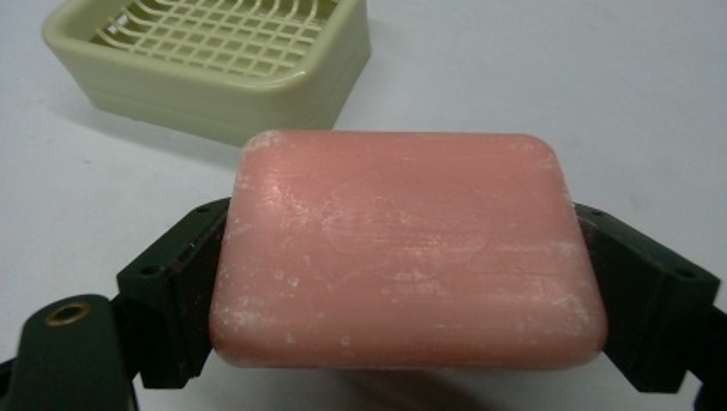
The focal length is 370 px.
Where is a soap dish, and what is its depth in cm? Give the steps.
Pixel: (196, 50)
Edge pixels: (71, 72), (359, 72)
Apparent span = 359 − 71 = 288 px
True span ≈ 11.9 cm
Distance from the camera = focal length × true span ÷ apparent span = 370 × 11.9 ÷ 288 = 15.3 cm
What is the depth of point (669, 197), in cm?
13.3
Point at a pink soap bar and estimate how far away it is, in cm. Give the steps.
Pixel: (405, 261)
Edge pixels: (223, 250), (585, 250)
Apparent span = 585 − 223 = 362 px
True span ≈ 7.0 cm
Distance from the camera = focal length × true span ÷ apparent span = 370 × 7.0 ÷ 362 = 7.2 cm
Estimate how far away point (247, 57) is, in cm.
15.8
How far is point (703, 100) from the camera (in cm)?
15.6
